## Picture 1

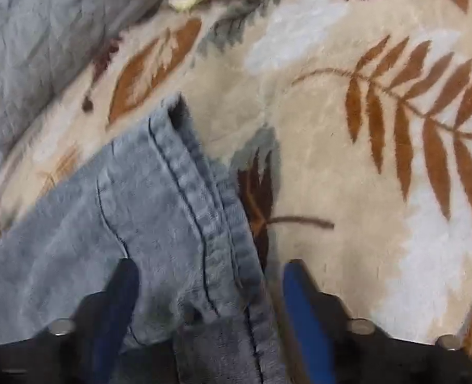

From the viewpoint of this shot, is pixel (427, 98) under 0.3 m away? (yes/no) Yes.
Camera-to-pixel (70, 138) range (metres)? That's 0.366 m.
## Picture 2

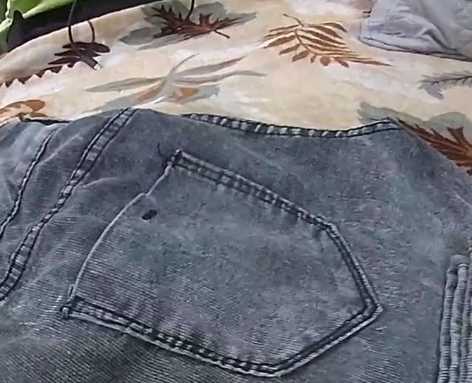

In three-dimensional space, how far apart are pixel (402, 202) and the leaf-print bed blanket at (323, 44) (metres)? Roughly 0.313 m in a straight line.
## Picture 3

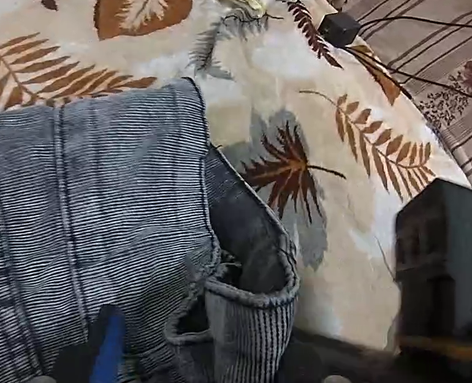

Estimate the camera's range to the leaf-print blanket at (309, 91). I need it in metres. Somewhere near 0.395 m.
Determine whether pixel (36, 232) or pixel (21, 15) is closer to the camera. That would be pixel (36, 232).
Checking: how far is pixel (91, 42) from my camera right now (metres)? It's 0.322 m away.
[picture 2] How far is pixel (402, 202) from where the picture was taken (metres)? It's 0.230 m away.
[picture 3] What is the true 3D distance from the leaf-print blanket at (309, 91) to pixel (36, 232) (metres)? Straight line: 0.328 m.
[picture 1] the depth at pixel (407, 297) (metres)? Looks like 0.128 m.
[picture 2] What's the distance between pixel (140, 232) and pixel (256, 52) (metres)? Estimated: 0.323 m.
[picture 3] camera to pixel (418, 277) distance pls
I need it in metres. 0.155 m from the camera.
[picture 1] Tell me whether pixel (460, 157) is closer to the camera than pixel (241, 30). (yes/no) Yes.
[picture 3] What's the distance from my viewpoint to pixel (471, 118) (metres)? I'd estimate 0.471 m.
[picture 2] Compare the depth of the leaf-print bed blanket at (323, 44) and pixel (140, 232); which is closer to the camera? It's pixel (140, 232).
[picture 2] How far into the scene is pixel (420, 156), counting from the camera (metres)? Pixel (420, 156) sits about 0.255 m away.
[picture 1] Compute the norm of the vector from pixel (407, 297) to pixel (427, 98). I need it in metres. Roughly 0.113 m.
